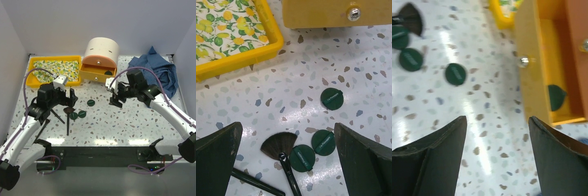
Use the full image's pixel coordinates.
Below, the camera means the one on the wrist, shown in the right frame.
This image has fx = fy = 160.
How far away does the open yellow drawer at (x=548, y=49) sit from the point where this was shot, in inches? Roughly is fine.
~13 in
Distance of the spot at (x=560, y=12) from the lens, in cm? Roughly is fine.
~31 cm
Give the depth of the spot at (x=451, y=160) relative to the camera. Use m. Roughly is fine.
~0.11 m
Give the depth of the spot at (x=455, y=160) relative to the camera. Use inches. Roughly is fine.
~5 in
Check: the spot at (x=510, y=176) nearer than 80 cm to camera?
yes
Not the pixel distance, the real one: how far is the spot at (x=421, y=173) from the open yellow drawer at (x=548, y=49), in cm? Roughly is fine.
~33 cm
